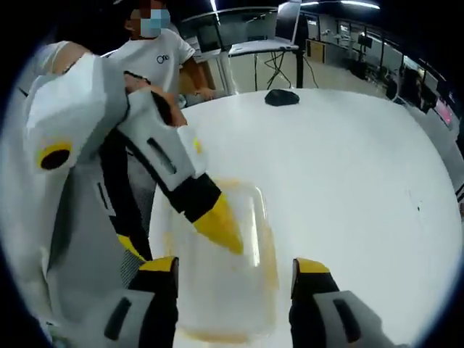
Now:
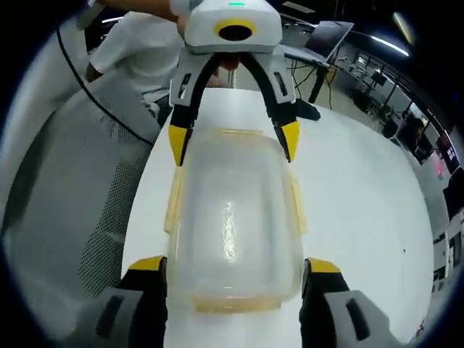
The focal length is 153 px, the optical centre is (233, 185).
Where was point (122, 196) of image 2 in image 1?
[146, 206]
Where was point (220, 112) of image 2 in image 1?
[209, 123]
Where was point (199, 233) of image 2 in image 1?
hidden
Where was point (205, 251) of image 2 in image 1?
hidden
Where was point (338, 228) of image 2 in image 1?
[325, 195]
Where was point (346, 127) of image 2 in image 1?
[331, 100]
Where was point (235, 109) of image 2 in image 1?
[221, 116]
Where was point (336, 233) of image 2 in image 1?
[324, 200]
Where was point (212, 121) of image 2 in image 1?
[203, 133]
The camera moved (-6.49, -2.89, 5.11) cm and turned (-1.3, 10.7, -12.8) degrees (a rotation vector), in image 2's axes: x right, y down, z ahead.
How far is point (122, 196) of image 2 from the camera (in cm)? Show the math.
In image 1: (146, 206)
Lens distortion: too large to triangulate
Depth by eye: about 20.5 cm
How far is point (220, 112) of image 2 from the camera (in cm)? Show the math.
In image 1: (209, 123)
Lens distortion: too large to triangulate
Depth by eye: about 31.5 cm
